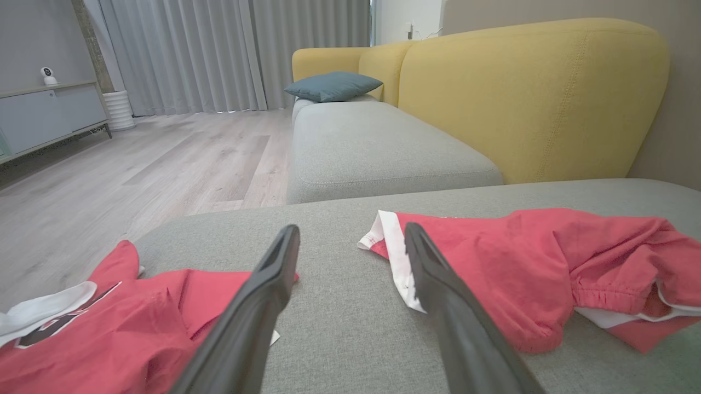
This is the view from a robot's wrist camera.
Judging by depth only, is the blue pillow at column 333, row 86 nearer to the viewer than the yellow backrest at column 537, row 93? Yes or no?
no

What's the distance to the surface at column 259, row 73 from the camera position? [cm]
The camera is 328.9 centimeters from the surface at column 259, row 73.

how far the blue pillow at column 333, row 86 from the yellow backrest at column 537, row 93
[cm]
I'd say 122.7 centimeters.

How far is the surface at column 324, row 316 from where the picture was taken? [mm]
Close to 248 millimeters.

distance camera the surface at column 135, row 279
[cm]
Roughly 27.0 centimeters.

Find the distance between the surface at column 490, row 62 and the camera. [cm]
Roughly 77.7 centimeters from the viewpoint.

